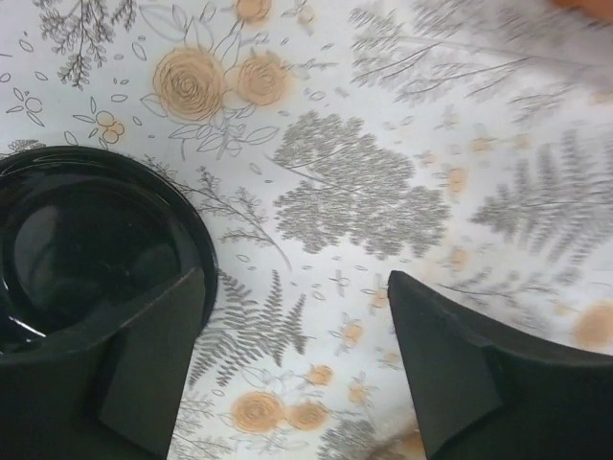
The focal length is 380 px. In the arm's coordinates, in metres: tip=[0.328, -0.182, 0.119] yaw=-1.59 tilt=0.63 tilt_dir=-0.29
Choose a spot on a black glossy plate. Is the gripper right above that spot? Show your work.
Black glossy plate: at (97, 229)
Spot straight below the gripper: (268, 220)
Error right in the image ≈ -0.104 m
Error up in the image ≈ -0.001 m
Image right, in the arm's axes = (cos(yaw), sin(yaw)) = (cos(-1.59), sin(-1.59)) = (-0.019, -1.000)
Image up, in the arm's axes = (-sin(yaw), cos(yaw)) = (1.000, -0.019)
Move = error right × image right + error up × image up = -0.104 × (-0.019, -1.000) + (-0.001) × (1.000, -0.019) = (0.001, 0.104) m
New position = tip + move = (0.328, -0.182) + (0.001, 0.104) = (0.329, -0.078) m
Length of the move = √(0.001² + 0.104²) = 0.104 m
Lined up (within 0.02 m)? 0.104 ≥ 0.02, so no
